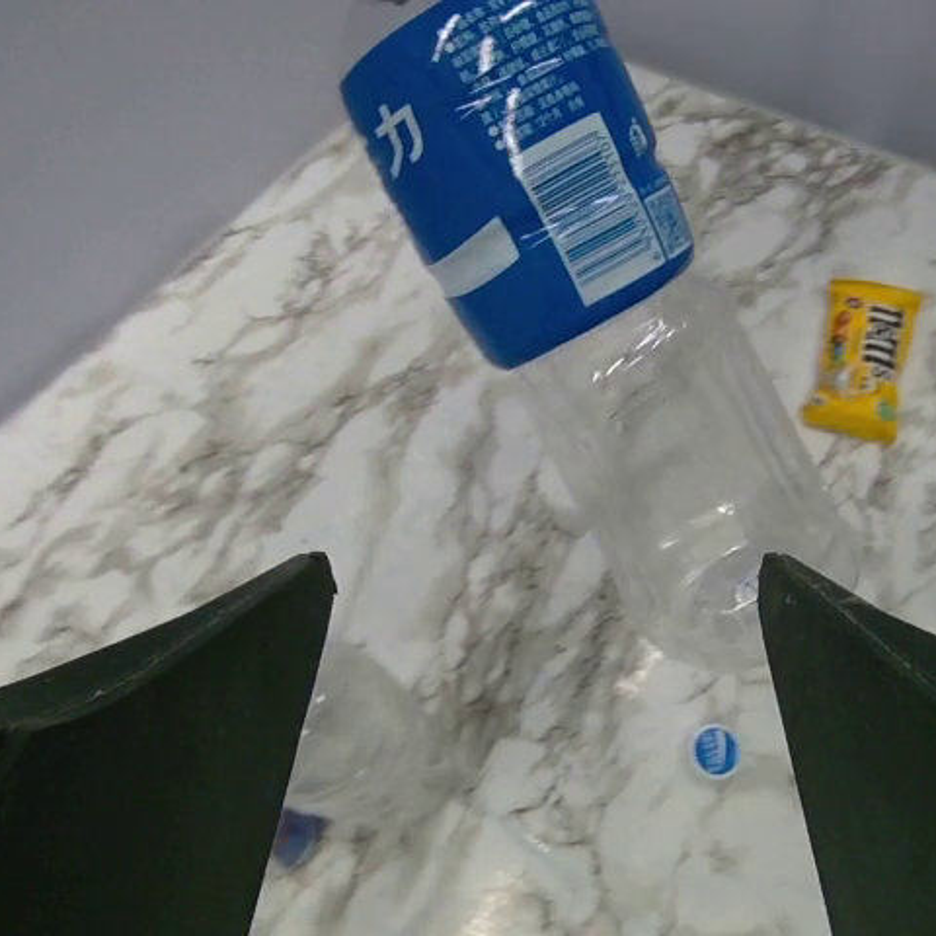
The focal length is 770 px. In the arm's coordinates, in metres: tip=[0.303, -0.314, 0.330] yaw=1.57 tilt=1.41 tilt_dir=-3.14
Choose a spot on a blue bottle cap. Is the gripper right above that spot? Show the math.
Blue bottle cap: pixel (714, 745)
Spot straight below the gripper: (586, 798)
Gap right in the image: about 0.070 m
Gap up in the image: about 0.024 m
Image right, in the arm's axes = (cos(yaw), sin(yaw)) = (cos(1.57), sin(1.57)) = (0.001, 1.000)
Image up, in the arm's axes = (-sin(yaw), cos(yaw)) = (-1.000, 0.001)
Move = gap right * image right + gap up * image up = 0.070 * (0.001, 1.000) + 0.024 * (-1.000, 0.001) = (-0.024, 0.070) m
New position = tip + move = (0.303, -0.314) + (-0.024, 0.070) = (0.279, -0.244) m
Distance to move = sqrt((-0.024)^2 + 0.070^2) = 0.074 m
Lined up (within 0.02 m)? 0.074 >= 0.02, so no
